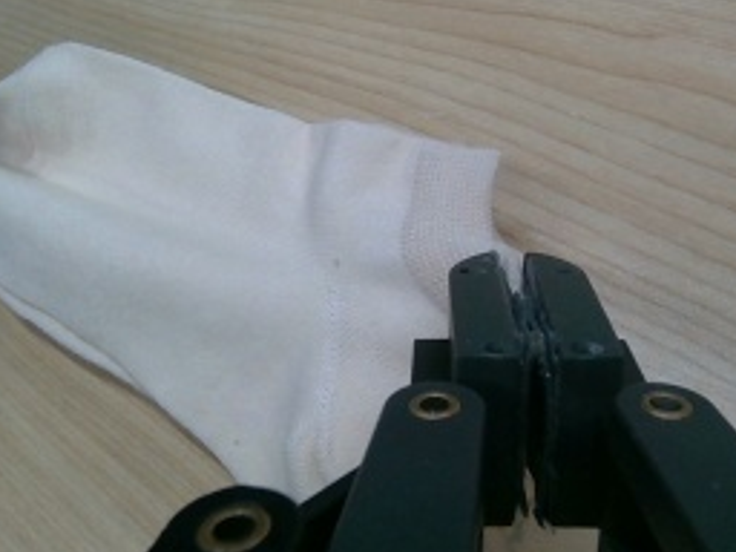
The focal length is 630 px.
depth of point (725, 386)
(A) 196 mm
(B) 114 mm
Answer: B
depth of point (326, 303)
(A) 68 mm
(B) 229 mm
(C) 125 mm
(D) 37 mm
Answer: C
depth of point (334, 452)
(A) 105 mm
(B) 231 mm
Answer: A
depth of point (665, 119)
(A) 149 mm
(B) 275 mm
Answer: A
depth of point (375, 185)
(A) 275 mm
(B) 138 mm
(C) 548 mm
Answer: B
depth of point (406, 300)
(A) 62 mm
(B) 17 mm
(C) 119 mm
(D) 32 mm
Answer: C
